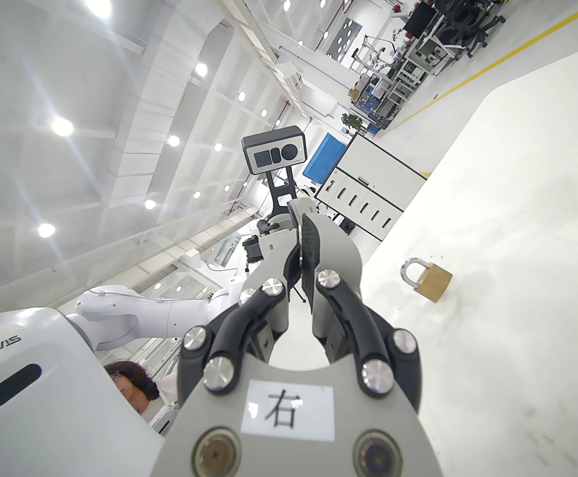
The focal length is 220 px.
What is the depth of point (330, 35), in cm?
518.1
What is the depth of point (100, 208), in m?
3.10
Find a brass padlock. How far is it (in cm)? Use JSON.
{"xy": [433, 280], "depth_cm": 27.3}
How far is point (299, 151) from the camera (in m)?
0.23
